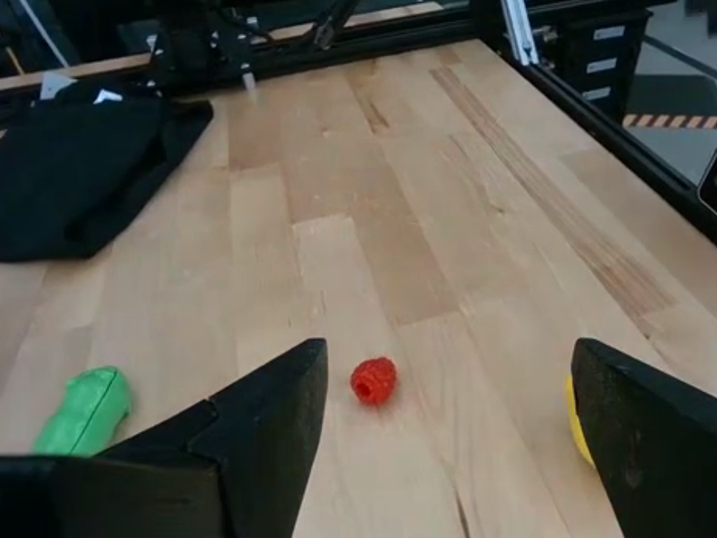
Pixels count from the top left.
Estimate the camera's range to point [710, 131]. Answer in cm. Number only.
190
Does the gap between the lens and point [538, 375] exceed 10 centimeters? Answer yes or no.
yes
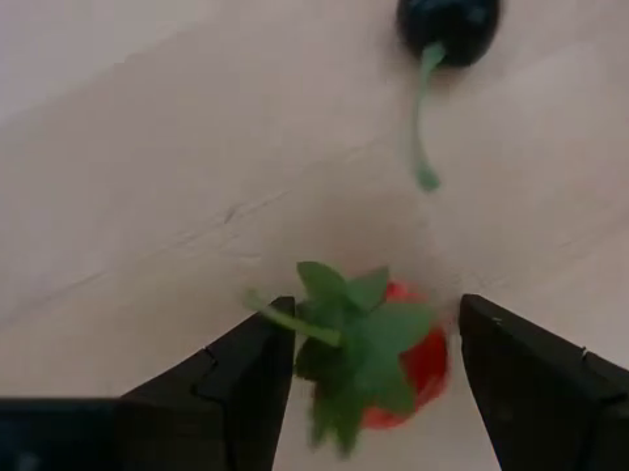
Estimate the camera's range to point [359, 229]. Answer in cm. Number only.
11
Does the gap between the lens and point [368, 77] exceed 20 centimeters? Answer yes or no.
no
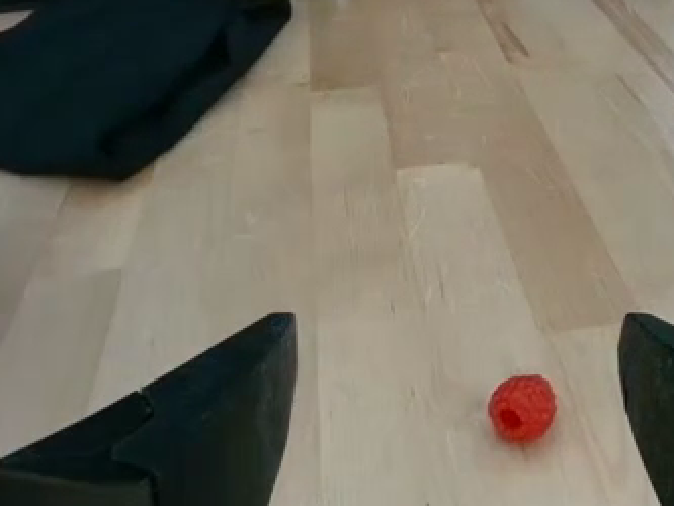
Estimate the camera's range to point [245, 57]. Answer in cm. Number only.
47
Does the gap between the lens and point [55, 187] exceed 27 centimeters? Answer yes or no.
yes
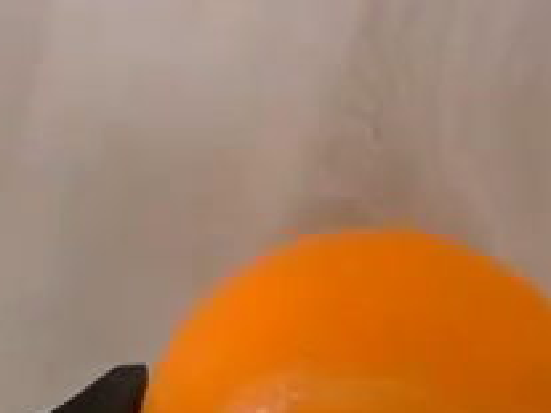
Estimate the camera's range to point [531, 169]. Answer in cm. Number only.
14
Does the gap between the lens and point [427, 11] exceed 25 centimeters? Answer yes or no.
no
